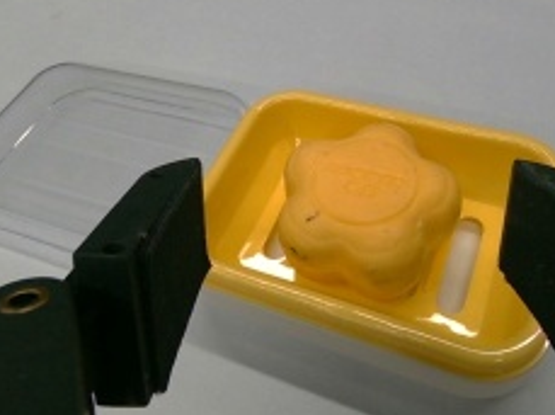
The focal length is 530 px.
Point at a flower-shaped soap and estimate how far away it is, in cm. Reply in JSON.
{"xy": [369, 205], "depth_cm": 17.4}
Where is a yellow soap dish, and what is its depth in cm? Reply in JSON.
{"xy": [258, 158], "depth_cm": 22.4}
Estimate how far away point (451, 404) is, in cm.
17.8
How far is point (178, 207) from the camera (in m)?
0.08
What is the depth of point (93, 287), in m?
0.07
